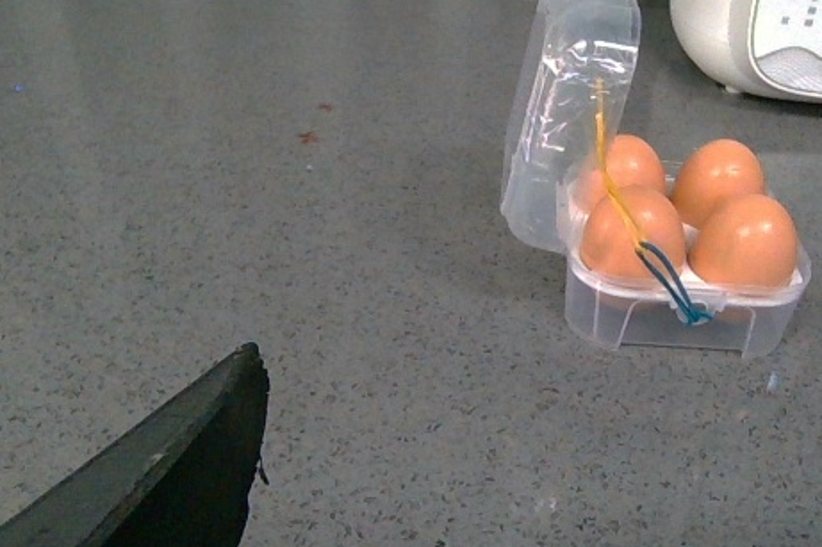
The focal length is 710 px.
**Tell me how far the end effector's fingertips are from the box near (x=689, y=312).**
19.0 cm.

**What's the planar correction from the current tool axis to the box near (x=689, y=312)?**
Right 6.8 cm, then down 10.1 cm.

